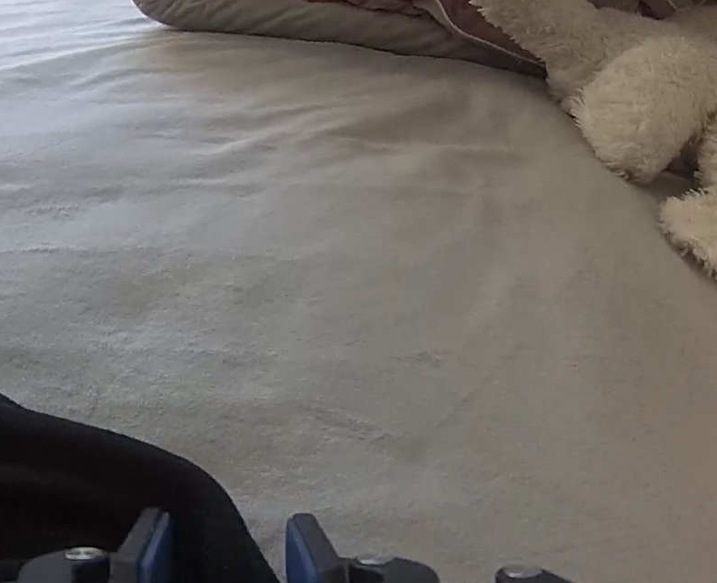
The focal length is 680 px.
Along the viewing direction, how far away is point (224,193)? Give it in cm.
About 31.8 centimetres.
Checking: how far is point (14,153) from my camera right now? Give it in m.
I'd say 0.340 metres.
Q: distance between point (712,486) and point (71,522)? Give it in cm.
It's about 20.8 centimetres.
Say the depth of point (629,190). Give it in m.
0.360 metres or so.
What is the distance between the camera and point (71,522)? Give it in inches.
Close to 5.8 inches.
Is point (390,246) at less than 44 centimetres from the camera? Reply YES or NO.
YES
